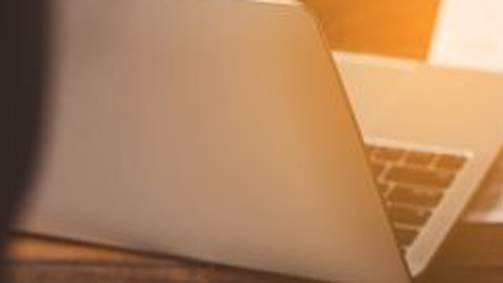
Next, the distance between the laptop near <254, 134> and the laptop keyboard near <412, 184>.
16.1cm

